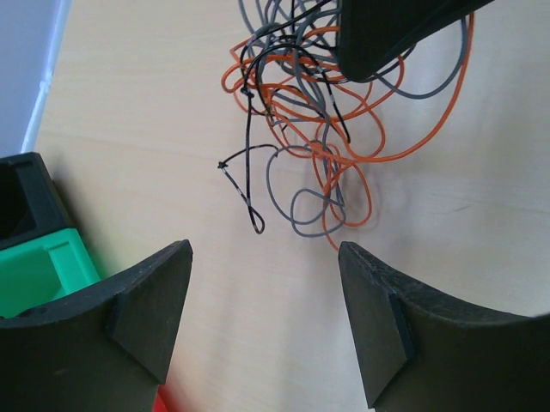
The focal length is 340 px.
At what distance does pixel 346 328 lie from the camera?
0.22 meters

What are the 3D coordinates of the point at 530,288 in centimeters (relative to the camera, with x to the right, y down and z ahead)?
(13.8, 4.3, 18.2)

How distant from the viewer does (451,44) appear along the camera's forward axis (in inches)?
8.50

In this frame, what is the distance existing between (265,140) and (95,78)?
25.6 cm

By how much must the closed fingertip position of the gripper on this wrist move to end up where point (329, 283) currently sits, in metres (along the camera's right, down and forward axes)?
(0.042, 0.034, 0.084)

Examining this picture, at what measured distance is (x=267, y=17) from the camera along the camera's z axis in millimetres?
284

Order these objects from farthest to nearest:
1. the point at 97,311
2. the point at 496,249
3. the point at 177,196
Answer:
the point at 177,196, the point at 496,249, the point at 97,311

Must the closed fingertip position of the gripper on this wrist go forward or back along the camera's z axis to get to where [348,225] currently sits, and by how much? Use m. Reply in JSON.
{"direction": "forward", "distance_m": 0.082}

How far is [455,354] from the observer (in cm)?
5.5

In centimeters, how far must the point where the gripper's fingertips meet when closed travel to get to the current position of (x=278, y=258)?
10.6

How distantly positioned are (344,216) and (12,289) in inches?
12.93

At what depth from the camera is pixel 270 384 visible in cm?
24.4

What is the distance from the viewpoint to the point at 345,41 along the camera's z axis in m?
0.12

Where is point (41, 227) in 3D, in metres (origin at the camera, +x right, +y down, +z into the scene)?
(-0.228, 0.016, 0.321)

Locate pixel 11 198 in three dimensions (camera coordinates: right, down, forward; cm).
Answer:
(-31.3, -1.4, 39.2)

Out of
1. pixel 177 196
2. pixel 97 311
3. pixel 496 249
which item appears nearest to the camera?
pixel 97 311

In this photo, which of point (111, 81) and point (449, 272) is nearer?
point (449, 272)

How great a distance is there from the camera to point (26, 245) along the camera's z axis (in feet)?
1.00

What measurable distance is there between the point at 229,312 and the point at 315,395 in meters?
0.09

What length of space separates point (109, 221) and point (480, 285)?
0.33 m

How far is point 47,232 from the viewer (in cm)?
31.9

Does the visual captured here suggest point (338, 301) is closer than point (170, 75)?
Yes

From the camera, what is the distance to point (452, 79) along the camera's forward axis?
0.21 m

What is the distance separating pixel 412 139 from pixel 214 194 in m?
0.16

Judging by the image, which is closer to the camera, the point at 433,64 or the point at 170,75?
the point at 433,64

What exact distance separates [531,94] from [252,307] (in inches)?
8.99

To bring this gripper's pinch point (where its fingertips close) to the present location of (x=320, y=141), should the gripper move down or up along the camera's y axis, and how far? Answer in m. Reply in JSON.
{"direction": "up", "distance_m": 0.067}
